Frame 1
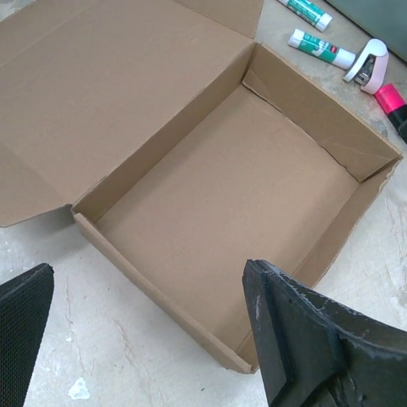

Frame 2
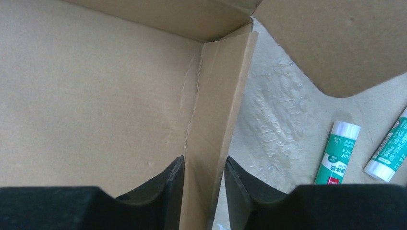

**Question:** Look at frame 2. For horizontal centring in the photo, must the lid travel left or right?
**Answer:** left

